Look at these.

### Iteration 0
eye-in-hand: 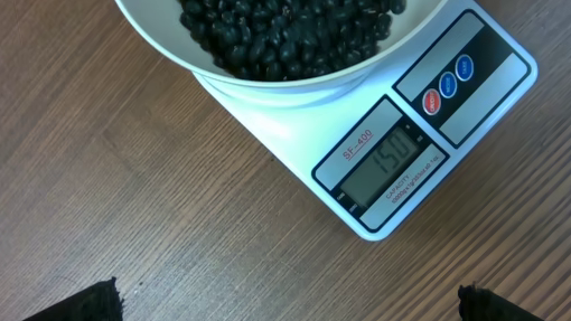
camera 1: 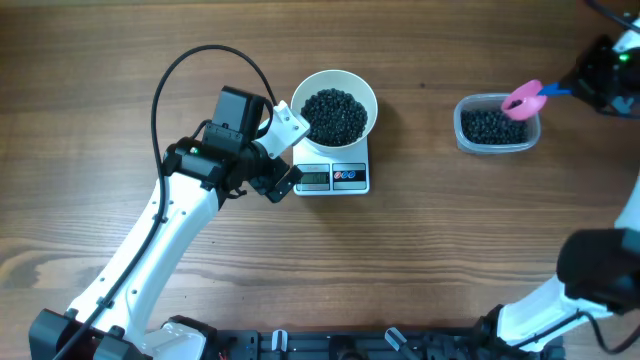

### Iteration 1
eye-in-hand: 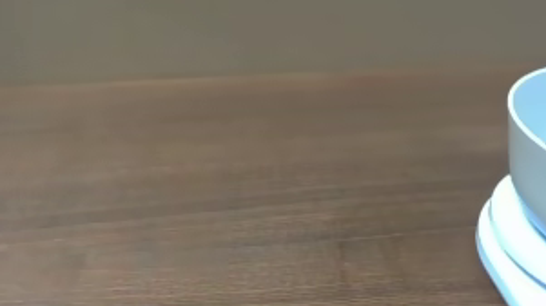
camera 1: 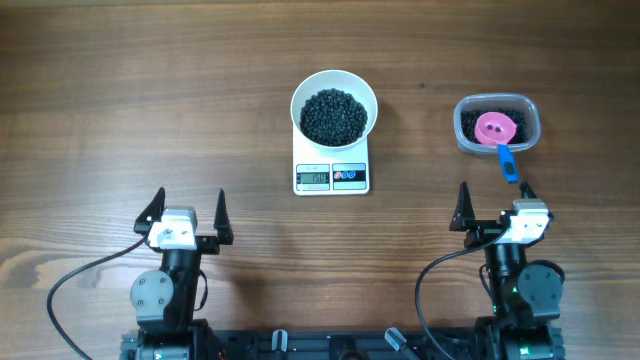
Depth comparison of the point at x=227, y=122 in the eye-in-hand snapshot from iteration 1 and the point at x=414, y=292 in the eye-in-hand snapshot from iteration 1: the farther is the point at x=227, y=122 in the eye-in-hand snapshot from iteration 1.
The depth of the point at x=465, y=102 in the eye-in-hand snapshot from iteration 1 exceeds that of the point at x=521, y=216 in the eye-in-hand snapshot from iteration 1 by 234 mm.
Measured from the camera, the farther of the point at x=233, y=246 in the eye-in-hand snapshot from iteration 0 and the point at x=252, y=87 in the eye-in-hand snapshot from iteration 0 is the point at x=233, y=246 in the eye-in-hand snapshot from iteration 0.
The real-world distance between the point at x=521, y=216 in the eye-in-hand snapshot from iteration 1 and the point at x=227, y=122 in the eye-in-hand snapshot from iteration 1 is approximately 269 mm.
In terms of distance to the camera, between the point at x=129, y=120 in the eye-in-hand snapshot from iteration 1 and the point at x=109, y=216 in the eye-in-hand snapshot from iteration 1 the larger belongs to the point at x=129, y=120 in the eye-in-hand snapshot from iteration 1.
